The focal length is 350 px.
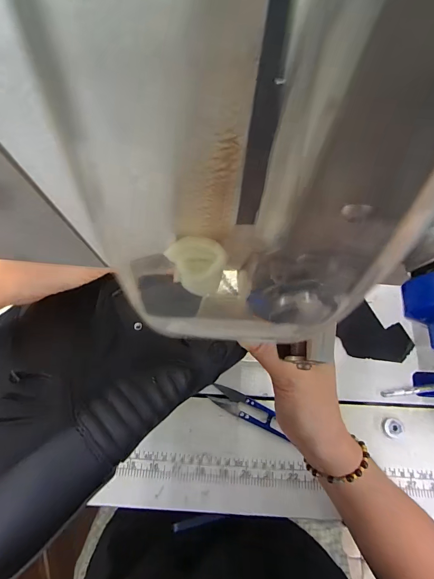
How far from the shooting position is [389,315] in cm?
44.8

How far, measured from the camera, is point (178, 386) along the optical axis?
22.4cm

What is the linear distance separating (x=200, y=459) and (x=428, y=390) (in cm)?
27.8

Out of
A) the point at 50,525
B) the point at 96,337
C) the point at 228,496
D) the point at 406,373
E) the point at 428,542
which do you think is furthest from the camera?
the point at 406,373

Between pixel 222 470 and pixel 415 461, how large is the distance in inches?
8.56

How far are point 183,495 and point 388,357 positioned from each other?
0.965 ft

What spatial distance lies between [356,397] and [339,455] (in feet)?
0.609

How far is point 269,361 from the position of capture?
240 millimetres

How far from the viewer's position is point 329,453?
9.75 inches

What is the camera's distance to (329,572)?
49.3 cm

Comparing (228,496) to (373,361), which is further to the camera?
(373,361)

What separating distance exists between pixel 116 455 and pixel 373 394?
0.335 metres

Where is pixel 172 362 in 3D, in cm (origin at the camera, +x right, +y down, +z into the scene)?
(-2.9, 4.8, 22.5)

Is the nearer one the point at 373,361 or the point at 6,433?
the point at 6,433

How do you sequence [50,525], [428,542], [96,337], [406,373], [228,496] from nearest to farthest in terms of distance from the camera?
[50,525], [96,337], [428,542], [228,496], [406,373]

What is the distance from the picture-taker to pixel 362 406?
1.342 ft

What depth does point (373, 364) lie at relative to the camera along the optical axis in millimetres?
431

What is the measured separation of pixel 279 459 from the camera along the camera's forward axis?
1.275ft

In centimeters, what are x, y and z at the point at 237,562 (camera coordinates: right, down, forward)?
(2.9, 37.5, 47.4)

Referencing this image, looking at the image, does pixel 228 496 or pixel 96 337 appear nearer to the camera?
pixel 96 337

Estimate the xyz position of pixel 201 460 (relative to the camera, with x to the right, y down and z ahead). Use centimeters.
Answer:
(-1.7, 19.2, 38.8)

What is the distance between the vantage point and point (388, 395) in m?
0.415

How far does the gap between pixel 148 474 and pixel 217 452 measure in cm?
7.9
